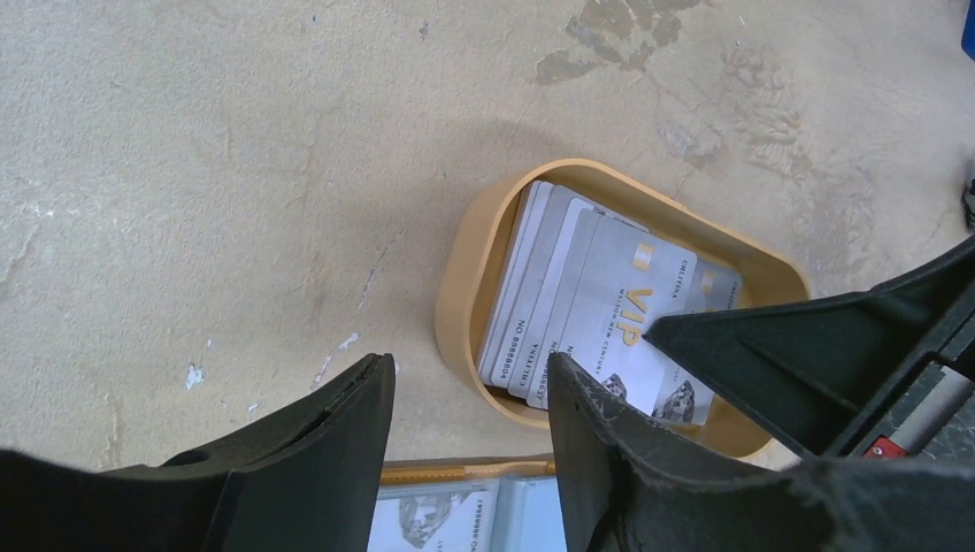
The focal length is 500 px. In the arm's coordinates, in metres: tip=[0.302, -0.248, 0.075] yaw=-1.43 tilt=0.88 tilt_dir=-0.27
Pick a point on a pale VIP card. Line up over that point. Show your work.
Pale VIP card: at (557, 316)
Where the gripper would land: (410, 335)
Error right in the picture ≈ 0.055 m
Error up in the picture ≈ 0.007 m
Picture right, in the arm's axes = (cos(yaw), sin(yaw)) = (cos(-1.43), sin(-1.43)) = (0.140, -0.990)
Picture up, in the arm's axes = (-sin(yaw), cos(yaw)) = (0.990, 0.140)
Move = error right × picture right + error up × picture up = 0.055 × (0.140, -0.990) + 0.007 × (0.990, 0.140) = (0.015, -0.053) m
Target = tip + move = (0.302, -0.248) + (0.015, -0.053) = (0.317, -0.301) m
Distance to move = √(0.015² + (-0.053)²) = 0.055 m
Lined up to begin with (within 0.02 m)? 0.055 ≥ 0.02, so no
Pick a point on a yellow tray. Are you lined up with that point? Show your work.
Yellow tray: at (729, 434)
Where the gripper would land: (410, 335)
Error right in the picture ≈ 0.162 m
Error up in the picture ≈ -0.059 m
Picture right, in the arm's axes = (cos(yaw), sin(yaw)) = (cos(-1.43), sin(-1.43)) = (0.140, -0.990)
Picture up, in the arm's axes = (-sin(yaw), cos(yaw)) = (0.990, 0.140)
Move = error right × picture right + error up × picture up = 0.162 × (0.140, -0.990) + (-0.059) × (0.990, 0.140) = (-0.036, -0.169) m
Target = tip + move = (0.302, -0.248) + (-0.036, -0.169) = (0.266, -0.417) m
Distance to move = √((-0.036)² + (-0.169)²) = 0.173 m
Lined up (within 0.02 m)? 0.173 ≥ 0.02, so no
